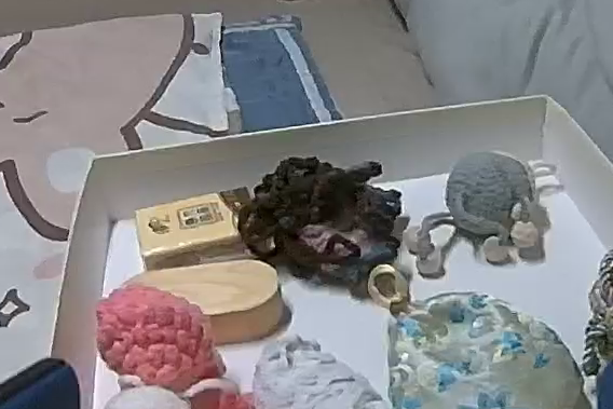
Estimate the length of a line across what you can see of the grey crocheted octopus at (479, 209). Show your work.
Physical span ≈ 6.5 cm
Endpoints: (468, 154), (491, 262)
Span in the image = √((491 - 468)² + (262 - 154)²) = 110 px
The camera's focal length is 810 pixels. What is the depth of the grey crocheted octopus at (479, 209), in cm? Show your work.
Distance = focal length · physical span / span in the image = 810 · 6.5 / 110 = 47.9 cm
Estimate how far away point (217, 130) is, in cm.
60.9
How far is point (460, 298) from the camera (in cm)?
38.5
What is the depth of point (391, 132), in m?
0.537
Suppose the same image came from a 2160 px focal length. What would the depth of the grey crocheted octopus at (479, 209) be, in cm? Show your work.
Distance = focal length · physical span / span in the image = 2160 · 6.5 / 110 = 127.6 cm
